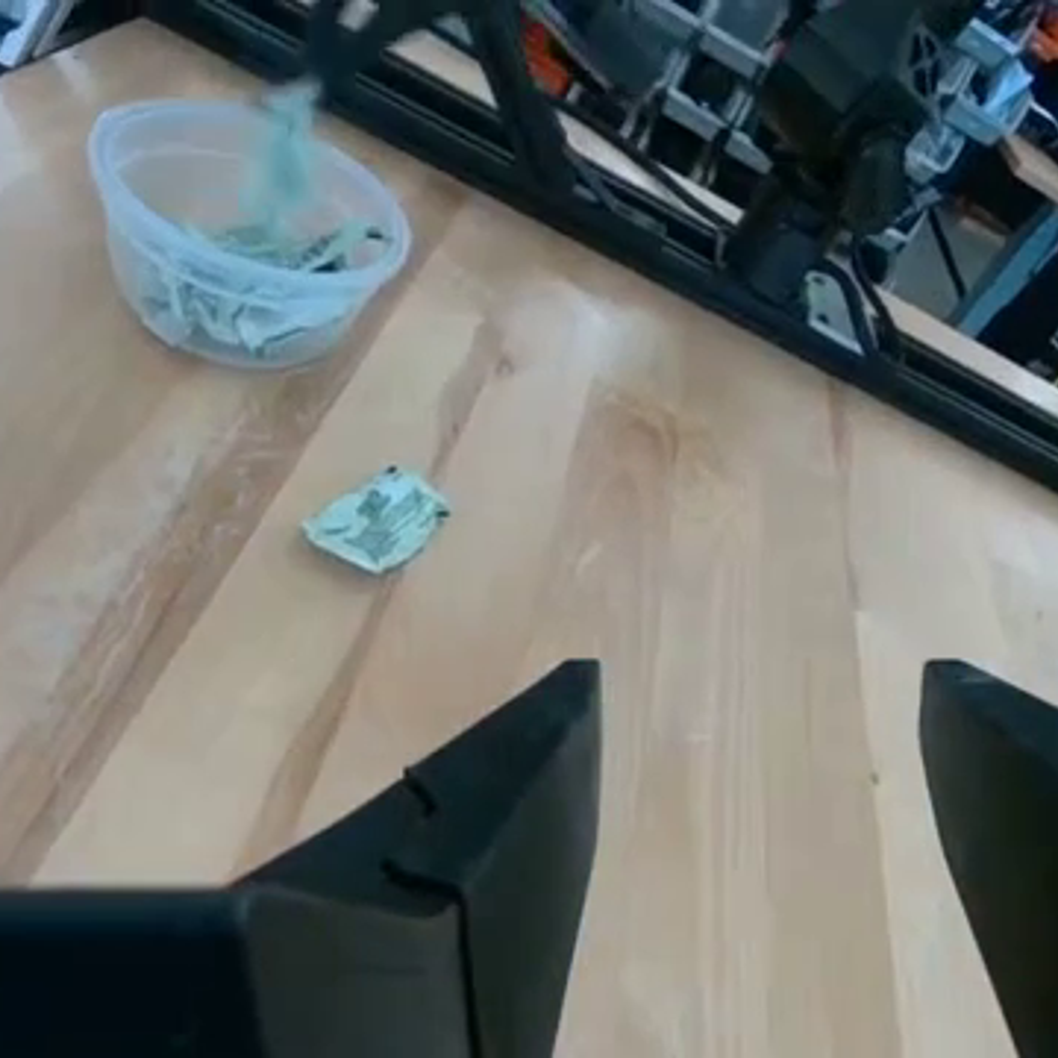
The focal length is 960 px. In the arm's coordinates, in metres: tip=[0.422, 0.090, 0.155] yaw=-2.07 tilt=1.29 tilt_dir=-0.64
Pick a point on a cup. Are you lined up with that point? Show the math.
Cup: at (251, 227)
Where the gripper would land, going straight down: below the image
Gap right in the image ~ -0.131 m
Gap up in the image ~ 0.284 m
Image right, in the arm's axes = (cos(yaw), sin(yaw)) = (cos(-2.07), sin(-2.07)) = (-0.479, -0.878)
Image up, in the arm's axes = (-sin(yaw), cos(yaw)) = (0.878, -0.479)
Move = gap right * image right + gap up * image up = -0.131 * (-0.479, -0.878) + 0.284 * (0.878, -0.479) = (0.312, -0.021) m
Target = tip + move = (0.422, 0.090) + (0.312, -0.021) = (0.734, 0.069) m
Distance to move = sqrt(0.312**2 + (-0.021)**2) = 0.313 m
Lined up (within 0.02 m)? 0.313 >= 0.02, so no
